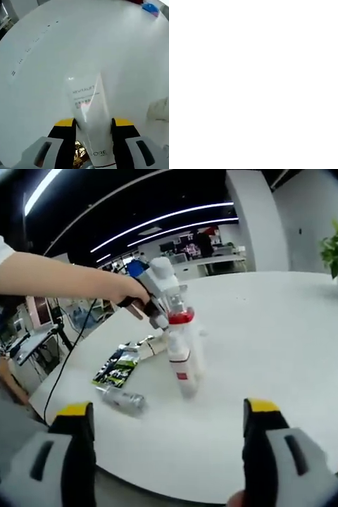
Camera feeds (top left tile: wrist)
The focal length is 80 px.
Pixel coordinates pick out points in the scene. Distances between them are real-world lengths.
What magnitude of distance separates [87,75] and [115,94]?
0.205ft

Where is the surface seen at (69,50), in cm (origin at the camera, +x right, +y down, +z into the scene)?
(-3.5, -7.6, 17.9)

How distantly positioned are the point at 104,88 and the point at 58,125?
99mm

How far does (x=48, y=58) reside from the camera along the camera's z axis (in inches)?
7.00

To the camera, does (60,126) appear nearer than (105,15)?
Yes

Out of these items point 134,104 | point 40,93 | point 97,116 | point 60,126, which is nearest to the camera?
point 60,126

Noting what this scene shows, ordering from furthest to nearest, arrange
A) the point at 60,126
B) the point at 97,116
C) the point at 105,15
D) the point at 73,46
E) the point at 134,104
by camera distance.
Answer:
the point at 105,15
the point at 73,46
the point at 134,104
the point at 97,116
the point at 60,126

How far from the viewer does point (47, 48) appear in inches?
7.46

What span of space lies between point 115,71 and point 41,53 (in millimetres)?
185

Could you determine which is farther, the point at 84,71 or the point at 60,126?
the point at 84,71

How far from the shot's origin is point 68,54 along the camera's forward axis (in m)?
0.175

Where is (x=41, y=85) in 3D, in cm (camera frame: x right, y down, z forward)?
(-9.1, 0.2, 15.9)

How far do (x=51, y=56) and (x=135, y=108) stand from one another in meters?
0.211

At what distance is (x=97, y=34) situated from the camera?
191 millimetres

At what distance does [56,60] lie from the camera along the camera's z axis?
0.173 metres

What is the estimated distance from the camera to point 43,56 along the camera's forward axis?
0.596ft

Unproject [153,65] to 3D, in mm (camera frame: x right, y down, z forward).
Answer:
(174, -49, 153)

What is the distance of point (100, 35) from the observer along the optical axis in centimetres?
18.9

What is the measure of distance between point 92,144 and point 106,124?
43mm

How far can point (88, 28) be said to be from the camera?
0.660 feet

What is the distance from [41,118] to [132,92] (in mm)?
181

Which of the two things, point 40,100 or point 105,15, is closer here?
point 40,100

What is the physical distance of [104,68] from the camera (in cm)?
15.8
